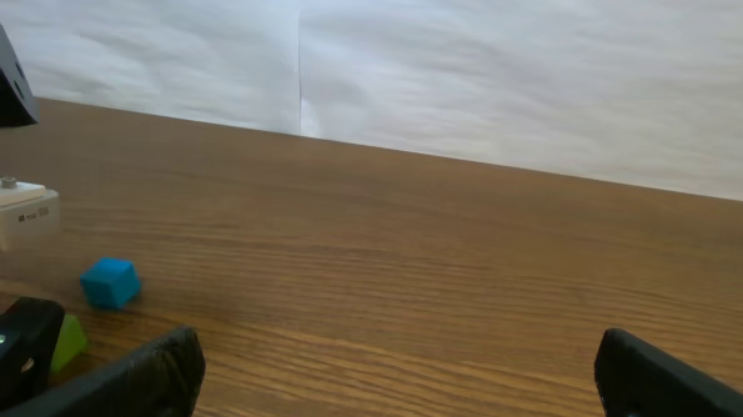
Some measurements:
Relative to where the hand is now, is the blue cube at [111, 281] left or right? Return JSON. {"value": "left"}
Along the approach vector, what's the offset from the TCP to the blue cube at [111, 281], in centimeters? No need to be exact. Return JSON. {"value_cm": 18}
